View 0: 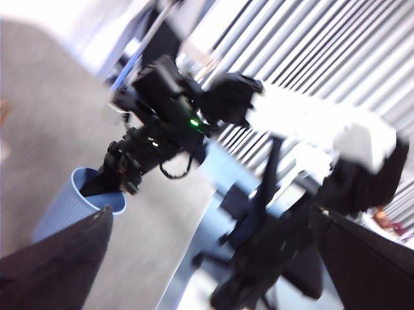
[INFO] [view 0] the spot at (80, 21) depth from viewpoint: 1.317 m
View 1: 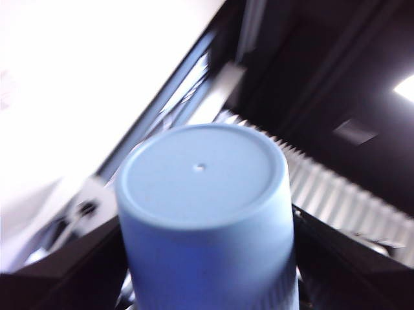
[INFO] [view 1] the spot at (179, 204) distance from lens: 0.084 m
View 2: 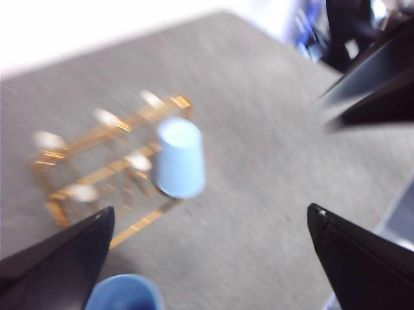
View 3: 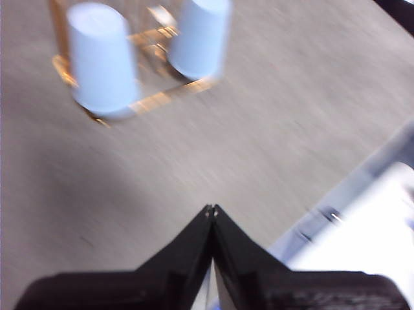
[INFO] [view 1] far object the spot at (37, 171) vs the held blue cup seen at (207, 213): the spot at (37, 171)
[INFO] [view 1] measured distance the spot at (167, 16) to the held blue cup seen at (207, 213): 1.344 m
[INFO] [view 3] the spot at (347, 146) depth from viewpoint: 0.522 m
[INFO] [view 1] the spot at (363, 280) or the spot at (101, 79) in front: the spot at (363, 280)
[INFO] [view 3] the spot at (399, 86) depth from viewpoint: 0.638 m
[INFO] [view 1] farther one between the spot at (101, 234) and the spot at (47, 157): the spot at (47, 157)
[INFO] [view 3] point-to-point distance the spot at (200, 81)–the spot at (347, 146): 0.284 m
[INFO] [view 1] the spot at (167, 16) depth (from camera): 1.262 m
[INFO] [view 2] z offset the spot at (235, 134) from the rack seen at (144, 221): 0.160 m
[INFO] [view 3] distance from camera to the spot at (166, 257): 0.086 m
